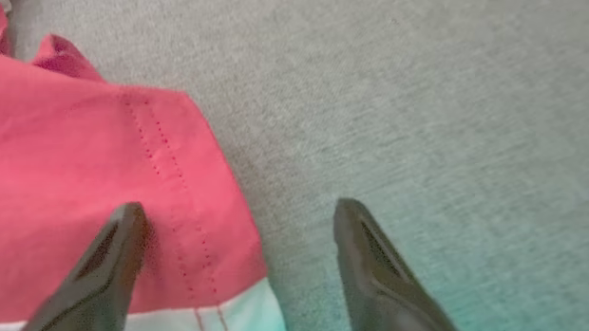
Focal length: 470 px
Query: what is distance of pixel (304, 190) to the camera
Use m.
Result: 0.126 m.
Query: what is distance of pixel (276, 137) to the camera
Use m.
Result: 0.137 m.
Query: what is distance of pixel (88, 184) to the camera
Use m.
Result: 0.117 m.
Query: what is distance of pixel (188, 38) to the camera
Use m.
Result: 0.170 m.
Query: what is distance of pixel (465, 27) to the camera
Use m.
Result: 0.159 m.
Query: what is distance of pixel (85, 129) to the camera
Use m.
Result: 0.123 m.
